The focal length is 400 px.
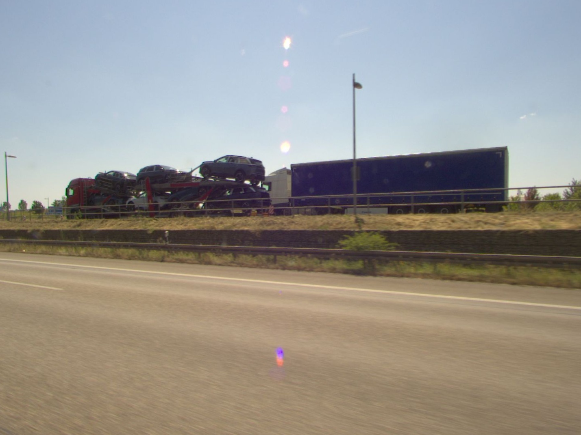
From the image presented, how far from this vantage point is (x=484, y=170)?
22.8 meters

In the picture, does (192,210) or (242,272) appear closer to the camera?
(242,272)

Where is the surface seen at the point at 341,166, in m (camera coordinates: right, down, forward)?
(3.42, -3.27, 27.10)

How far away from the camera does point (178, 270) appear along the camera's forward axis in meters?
14.3

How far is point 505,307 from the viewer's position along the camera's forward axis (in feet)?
26.2

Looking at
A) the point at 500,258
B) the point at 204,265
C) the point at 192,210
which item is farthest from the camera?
the point at 192,210

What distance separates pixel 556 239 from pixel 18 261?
851 inches

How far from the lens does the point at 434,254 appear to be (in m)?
12.4

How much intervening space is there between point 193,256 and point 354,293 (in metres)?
9.78

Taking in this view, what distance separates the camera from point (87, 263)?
54.6ft

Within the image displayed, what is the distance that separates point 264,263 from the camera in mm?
15200

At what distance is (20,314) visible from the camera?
6.90 metres

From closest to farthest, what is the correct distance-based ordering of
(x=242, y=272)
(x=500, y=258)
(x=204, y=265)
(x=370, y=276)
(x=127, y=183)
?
(x=500, y=258) → (x=370, y=276) → (x=242, y=272) → (x=204, y=265) → (x=127, y=183)

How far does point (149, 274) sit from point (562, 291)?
11721mm

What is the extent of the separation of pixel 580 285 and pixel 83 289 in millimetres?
12485

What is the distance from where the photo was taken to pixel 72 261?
57.6ft

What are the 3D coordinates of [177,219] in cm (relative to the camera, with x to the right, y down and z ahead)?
(-689, 13, 2403)

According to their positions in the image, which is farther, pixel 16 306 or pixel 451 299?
pixel 451 299

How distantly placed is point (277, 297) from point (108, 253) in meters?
14.4

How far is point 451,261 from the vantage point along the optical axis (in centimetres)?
1209

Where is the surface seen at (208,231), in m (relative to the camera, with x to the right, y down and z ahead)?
(-4.34, 0.74, 20.98)

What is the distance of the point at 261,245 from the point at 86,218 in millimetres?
17187

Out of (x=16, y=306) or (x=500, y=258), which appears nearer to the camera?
(x=16, y=306)
